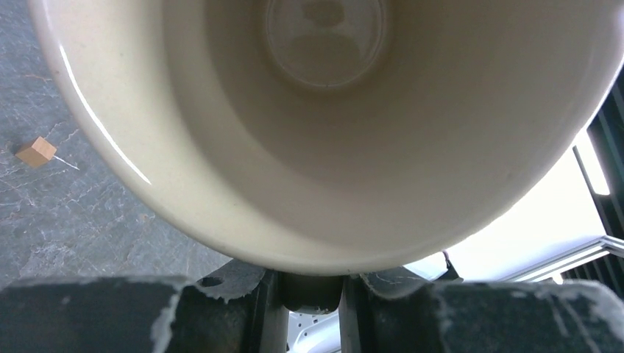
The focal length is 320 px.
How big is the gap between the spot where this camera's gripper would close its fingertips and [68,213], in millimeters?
430

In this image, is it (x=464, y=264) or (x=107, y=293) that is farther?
(x=464, y=264)

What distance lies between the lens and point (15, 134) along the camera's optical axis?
1.311ft

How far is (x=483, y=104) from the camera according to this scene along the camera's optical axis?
0.259 ft

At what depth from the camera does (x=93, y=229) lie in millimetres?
450

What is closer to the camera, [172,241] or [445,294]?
[445,294]

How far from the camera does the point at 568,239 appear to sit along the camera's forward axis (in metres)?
0.856

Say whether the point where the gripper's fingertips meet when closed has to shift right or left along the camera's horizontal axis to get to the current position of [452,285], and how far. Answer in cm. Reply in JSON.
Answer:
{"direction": "right", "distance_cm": 1.6}

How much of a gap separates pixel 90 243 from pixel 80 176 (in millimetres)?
107

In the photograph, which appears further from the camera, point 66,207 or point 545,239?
point 545,239

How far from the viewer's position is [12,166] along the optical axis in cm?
37.8

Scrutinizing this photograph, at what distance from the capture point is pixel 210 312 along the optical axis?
0.032m

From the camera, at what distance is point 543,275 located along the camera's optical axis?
2.767 feet

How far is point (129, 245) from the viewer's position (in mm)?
502

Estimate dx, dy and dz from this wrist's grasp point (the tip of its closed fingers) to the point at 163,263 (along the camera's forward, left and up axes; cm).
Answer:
(41.5, 27.2, -13.5)

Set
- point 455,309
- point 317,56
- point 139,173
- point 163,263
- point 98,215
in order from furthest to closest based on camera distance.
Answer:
point 163,263 > point 98,215 > point 317,56 > point 139,173 > point 455,309

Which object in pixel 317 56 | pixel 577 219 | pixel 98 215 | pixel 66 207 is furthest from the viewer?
pixel 577 219

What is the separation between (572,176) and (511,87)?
1.004 meters

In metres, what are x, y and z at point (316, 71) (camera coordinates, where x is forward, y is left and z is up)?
(0.161, 0.001, 0.054)

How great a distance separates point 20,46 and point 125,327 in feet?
2.120

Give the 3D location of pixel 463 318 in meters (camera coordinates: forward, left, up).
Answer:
(0.031, -0.015, -0.014)

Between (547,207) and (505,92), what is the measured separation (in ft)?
3.207

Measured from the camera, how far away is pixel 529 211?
855 millimetres

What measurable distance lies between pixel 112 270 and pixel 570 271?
1.084 metres

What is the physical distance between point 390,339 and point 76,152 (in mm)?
591

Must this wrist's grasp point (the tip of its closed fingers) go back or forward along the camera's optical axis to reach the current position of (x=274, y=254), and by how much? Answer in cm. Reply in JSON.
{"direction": "back", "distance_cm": 8.2}

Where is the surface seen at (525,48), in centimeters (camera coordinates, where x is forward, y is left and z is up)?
(6.9, -4.5, 2.8)
